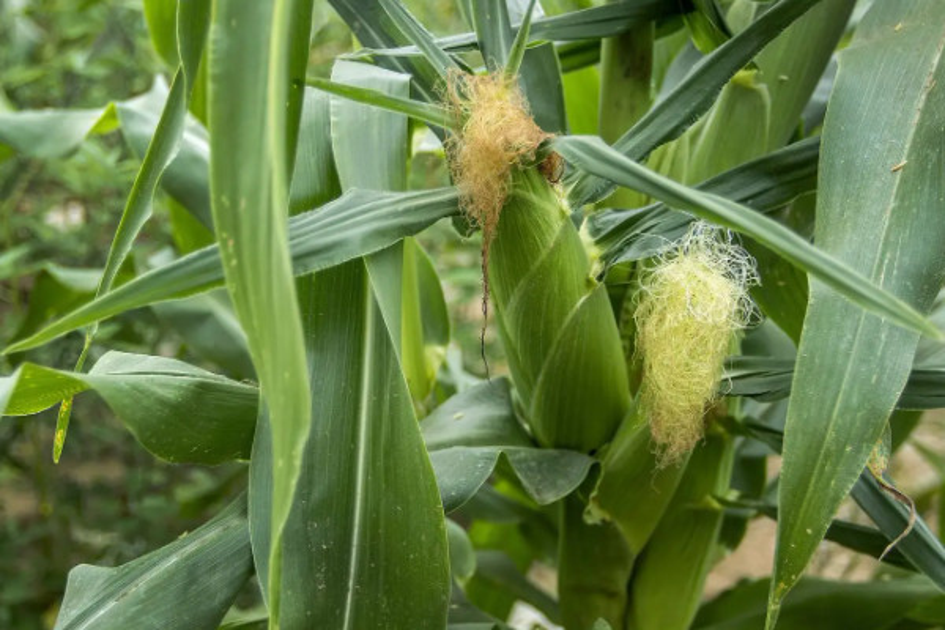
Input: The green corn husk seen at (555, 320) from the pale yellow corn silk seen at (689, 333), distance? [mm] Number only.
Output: 96
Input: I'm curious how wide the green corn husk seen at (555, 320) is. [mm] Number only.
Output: 74
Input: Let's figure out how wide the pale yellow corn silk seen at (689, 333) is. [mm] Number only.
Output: 62
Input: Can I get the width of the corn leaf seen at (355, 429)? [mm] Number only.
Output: 97
